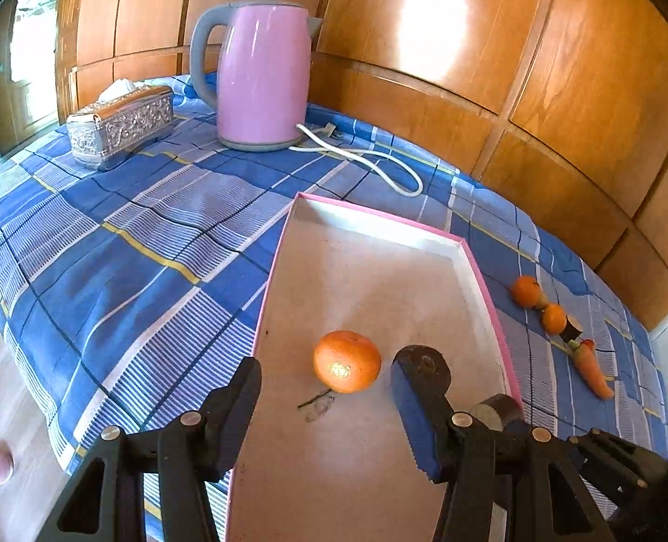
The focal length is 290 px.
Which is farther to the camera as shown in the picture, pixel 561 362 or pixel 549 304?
pixel 549 304

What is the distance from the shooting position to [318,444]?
143 millimetres

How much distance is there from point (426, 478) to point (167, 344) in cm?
19.0

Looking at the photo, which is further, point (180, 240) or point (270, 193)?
point (270, 193)

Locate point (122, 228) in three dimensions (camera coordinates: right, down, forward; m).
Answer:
(-0.213, -0.046, 0.228)

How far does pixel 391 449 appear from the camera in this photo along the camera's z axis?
149mm

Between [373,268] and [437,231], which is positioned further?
[437,231]

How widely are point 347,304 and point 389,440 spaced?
107mm

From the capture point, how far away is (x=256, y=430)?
139mm

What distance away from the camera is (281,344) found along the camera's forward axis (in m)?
0.183

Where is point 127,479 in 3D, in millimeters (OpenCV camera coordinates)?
(-55, 55, 45)

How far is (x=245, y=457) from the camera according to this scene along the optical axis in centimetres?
12.6

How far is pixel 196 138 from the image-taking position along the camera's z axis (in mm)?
403

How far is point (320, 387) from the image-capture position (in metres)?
0.168

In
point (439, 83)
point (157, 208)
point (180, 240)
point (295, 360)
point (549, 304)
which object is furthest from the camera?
point (439, 83)

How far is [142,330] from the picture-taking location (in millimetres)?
159

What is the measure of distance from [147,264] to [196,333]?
86mm

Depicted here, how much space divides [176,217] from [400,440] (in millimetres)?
278

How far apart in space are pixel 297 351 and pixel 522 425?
15.9 cm

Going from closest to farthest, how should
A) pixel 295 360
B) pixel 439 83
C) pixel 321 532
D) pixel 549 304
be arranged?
pixel 321 532 → pixel 295 360 → pixel 549 304 → pixel 439 83

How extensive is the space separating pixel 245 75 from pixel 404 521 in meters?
0.493

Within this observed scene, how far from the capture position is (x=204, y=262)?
8.62 inches

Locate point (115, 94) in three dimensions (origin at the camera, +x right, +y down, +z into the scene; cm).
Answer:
(-33.6, -28.6, 28.1)
